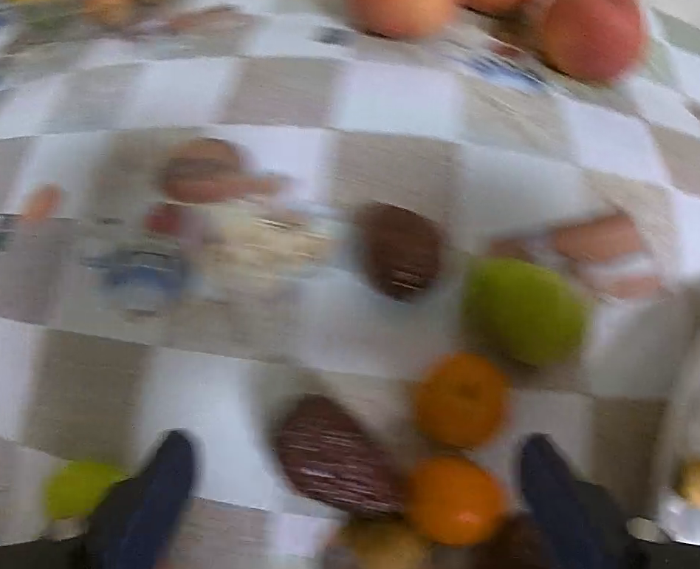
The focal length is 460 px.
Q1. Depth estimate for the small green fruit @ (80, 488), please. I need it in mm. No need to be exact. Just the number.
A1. 134

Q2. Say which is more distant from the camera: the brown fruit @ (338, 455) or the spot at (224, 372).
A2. spot at (224, 372)

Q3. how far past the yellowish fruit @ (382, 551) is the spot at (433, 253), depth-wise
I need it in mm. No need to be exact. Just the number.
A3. 35

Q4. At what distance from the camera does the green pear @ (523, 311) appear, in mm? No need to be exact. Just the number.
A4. 167

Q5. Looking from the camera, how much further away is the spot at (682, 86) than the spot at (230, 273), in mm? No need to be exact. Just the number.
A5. 70

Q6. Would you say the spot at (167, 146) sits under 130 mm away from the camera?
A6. no

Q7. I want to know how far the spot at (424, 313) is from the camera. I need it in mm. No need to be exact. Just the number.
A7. 199

